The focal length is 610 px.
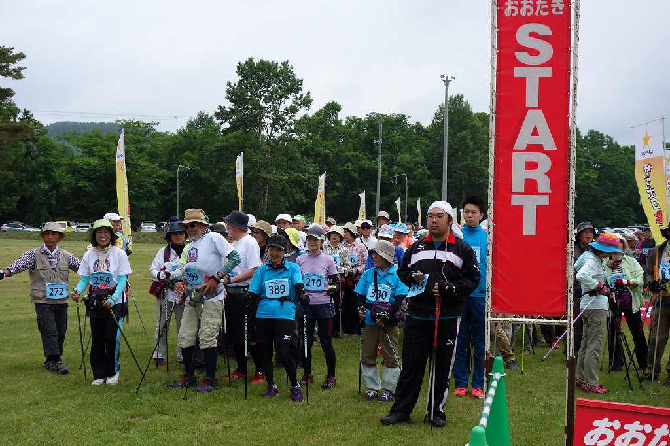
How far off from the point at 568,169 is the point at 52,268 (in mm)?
7319

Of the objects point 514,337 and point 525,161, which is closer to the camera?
point 525,161

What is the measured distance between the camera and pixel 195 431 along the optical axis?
20.6 feet

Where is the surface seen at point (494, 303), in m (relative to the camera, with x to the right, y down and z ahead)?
(1.47, 0.74, 5.59)

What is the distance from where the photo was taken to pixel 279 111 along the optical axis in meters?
63.0

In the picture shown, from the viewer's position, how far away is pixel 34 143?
235 ft

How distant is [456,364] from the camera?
303 inches

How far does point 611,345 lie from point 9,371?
30.3 ft

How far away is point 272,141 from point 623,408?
60.6 m

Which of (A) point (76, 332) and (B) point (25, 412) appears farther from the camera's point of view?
(A) point (76, 332)

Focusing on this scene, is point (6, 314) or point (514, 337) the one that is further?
point (6, 314)

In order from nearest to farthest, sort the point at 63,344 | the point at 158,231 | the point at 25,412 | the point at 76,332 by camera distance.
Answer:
the point at 25,412
the point at 63,344
the point at 76,332
the point at 158,231

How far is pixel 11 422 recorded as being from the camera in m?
6.50

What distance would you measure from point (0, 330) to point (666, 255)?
11905 mm

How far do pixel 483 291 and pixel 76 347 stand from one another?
7244mm

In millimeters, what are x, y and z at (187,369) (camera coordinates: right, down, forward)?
(-1881, 1864, 7770)

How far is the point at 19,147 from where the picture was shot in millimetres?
67375

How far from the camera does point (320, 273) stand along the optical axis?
8414mm

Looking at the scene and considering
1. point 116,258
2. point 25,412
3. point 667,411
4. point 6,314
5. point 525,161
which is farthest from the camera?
point 6,314

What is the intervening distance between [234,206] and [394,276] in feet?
214

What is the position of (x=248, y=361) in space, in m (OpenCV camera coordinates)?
(-1.41, 2.28, 9.99)

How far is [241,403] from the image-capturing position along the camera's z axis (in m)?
7.28

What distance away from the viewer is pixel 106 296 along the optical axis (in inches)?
313
